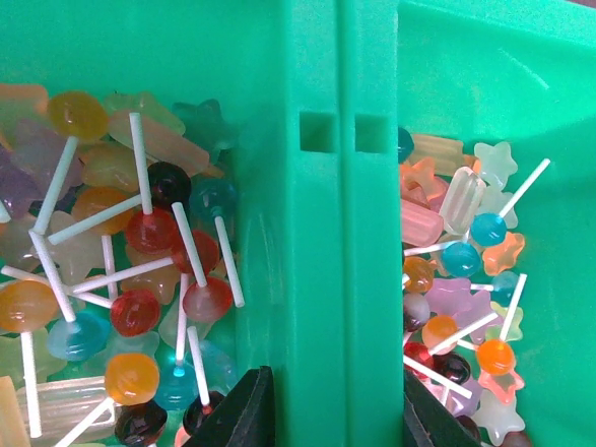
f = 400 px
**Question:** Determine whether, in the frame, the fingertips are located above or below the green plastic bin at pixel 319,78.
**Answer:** below

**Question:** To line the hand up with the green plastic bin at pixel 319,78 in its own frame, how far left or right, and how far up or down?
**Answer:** 3 mm left / 69 mm up

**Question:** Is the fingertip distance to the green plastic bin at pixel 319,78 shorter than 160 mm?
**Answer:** yes

